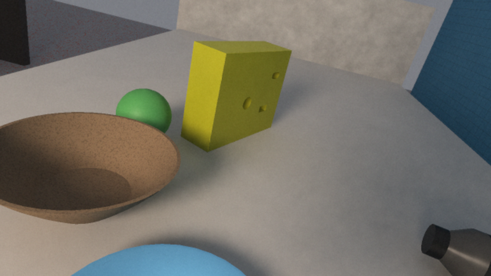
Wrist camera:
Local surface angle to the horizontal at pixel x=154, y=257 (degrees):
14
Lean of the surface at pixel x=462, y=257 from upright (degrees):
18
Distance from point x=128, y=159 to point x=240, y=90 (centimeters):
16.6
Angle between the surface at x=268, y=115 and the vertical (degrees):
0
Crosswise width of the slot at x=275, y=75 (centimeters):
1.0
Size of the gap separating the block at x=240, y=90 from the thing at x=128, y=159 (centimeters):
8.1
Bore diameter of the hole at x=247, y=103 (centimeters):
1.8
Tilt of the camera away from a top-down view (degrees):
65
